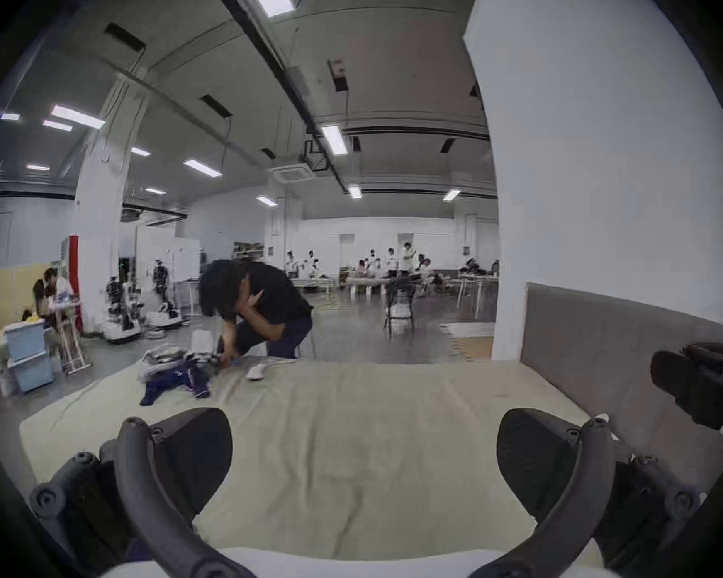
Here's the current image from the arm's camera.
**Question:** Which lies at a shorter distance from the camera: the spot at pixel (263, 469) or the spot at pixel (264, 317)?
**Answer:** The spot at pixel (263, 469).

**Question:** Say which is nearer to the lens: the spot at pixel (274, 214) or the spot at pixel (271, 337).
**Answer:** The spot at pixel (271, 337).

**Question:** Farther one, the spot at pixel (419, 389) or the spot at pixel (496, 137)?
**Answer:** The spot at pixel (496, 137).

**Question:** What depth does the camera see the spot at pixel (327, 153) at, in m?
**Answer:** 5.034 m.

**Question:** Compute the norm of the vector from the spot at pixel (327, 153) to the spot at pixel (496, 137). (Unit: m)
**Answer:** 4.730 m.

